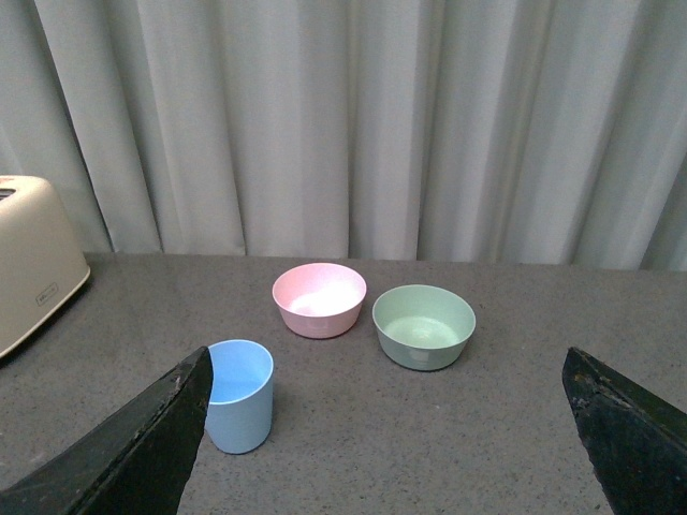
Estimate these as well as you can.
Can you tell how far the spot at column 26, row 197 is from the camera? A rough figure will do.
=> 52 centimeters
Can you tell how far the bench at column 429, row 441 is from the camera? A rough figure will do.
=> 40 centimeters
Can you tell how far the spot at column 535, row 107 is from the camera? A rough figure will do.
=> 62 centimeters
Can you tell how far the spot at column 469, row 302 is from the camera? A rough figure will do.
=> 60 centimeters
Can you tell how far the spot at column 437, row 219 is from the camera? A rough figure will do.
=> 70 centimeters
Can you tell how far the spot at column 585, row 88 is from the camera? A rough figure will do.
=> 57 centimeters
